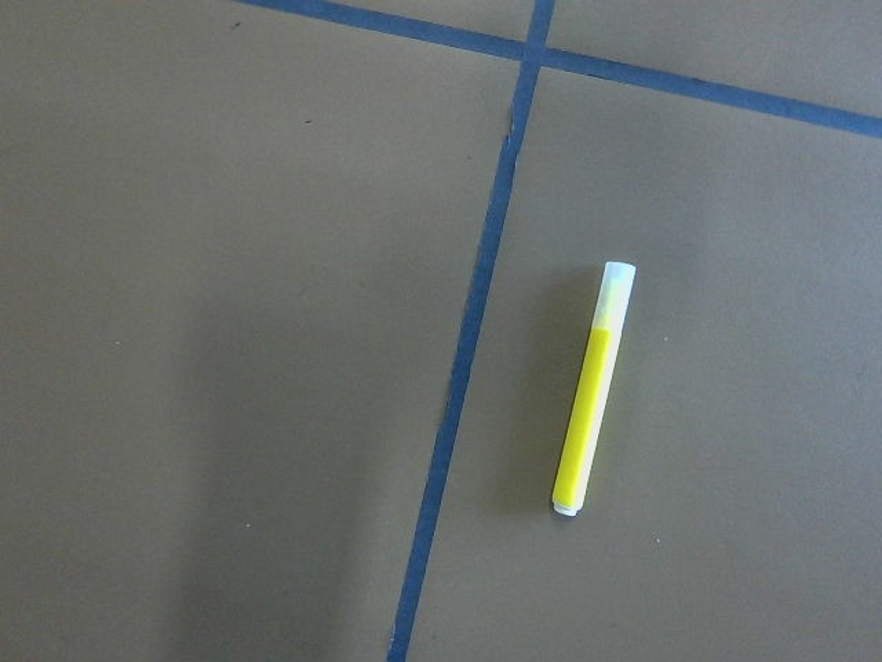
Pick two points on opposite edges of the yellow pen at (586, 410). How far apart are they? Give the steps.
Actual size ≈ 13.2 cm
Opposite edges: (564, 513), (620, 263)
Apparent size = √((620 − 564)² + (513 − 263)²) = 256 px
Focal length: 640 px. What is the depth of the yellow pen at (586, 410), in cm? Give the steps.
Distance = focal length × actual size ÷ apparent size = 640 × 13.2 ÷ 256 = 33.0 cm
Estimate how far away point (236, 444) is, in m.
0.34
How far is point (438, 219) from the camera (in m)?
0.34
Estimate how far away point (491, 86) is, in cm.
34.0
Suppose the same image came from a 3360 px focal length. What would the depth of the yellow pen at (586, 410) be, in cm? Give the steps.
Distance = focal length × actual size ÷ apparent size = 3360 × 13.2 ÷ 256 = 173.2 cm
